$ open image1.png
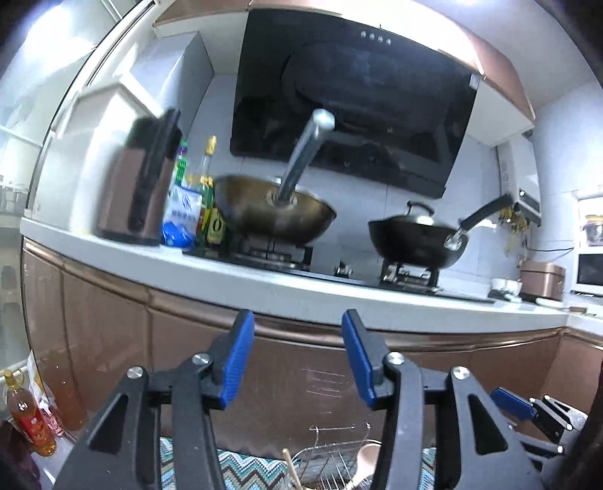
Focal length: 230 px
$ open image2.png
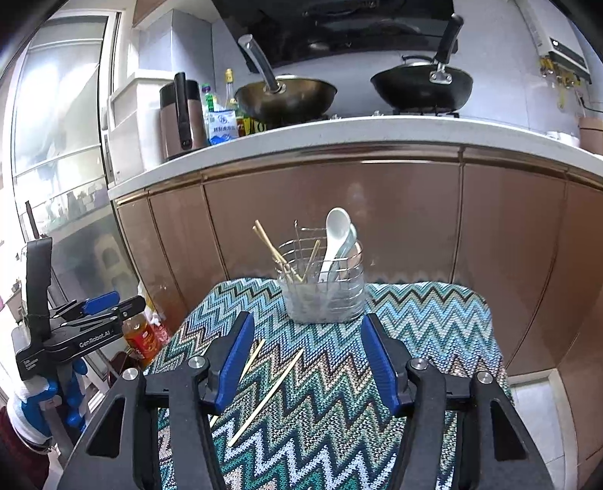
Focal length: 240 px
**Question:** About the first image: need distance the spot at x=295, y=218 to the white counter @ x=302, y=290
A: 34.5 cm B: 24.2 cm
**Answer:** B: 24.2 cm

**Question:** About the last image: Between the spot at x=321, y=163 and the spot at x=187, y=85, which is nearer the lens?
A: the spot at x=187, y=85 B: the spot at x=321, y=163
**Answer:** B: the spot at x=321, y=163

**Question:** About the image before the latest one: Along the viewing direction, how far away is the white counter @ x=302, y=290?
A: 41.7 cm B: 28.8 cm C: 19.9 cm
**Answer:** B: 28.8 cm

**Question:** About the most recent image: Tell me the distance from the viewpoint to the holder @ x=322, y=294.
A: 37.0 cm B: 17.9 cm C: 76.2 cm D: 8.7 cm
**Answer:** A: 37.0 cm

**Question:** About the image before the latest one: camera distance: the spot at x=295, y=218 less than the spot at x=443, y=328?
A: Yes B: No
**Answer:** B: No

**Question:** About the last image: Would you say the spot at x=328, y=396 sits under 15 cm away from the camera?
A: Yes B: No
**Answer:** B: No

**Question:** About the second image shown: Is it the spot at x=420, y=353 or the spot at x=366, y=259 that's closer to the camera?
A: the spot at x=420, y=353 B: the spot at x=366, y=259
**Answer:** A: the spot at x=420, y=353

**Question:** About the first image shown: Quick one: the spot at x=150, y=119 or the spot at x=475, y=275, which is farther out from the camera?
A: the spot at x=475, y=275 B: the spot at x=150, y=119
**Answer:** A: the spot at x=475, y=275

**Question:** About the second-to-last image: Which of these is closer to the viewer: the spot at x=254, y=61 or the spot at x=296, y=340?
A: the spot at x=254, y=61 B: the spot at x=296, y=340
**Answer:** B: the spot at x=296, y=340

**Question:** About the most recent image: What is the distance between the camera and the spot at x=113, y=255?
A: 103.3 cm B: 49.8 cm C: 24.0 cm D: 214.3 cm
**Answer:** A: 103.3 cm

